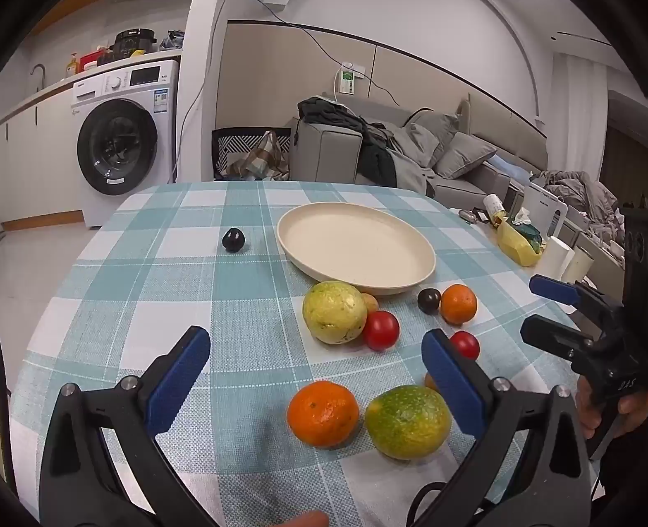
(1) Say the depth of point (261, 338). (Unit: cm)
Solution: 22.3 centimetres
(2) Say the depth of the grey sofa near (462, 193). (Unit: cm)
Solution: 147.0 centimetres
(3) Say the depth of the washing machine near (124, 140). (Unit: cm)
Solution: 92.3 centimetres
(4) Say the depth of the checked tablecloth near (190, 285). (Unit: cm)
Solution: 25.9 centimetres
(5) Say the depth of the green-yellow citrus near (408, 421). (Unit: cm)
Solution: 12.5 centimetres
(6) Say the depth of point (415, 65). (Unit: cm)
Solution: 156.7 centimetres
